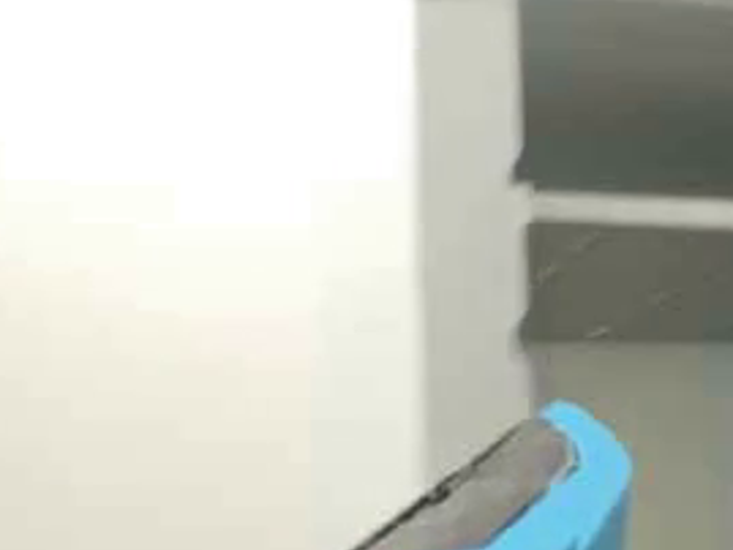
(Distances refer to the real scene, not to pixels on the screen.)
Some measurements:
line length the point at (167, 93) to the point at (194, 240): 0.051 metres
the point at (145, 379) z distance from camera: 0.410 metres
depth at the point at (167, 93): 0.428 metres
the point at (728, 469) distance to camera: 0.431 metres
camera range to the point at (194, 240): 0.419 metres
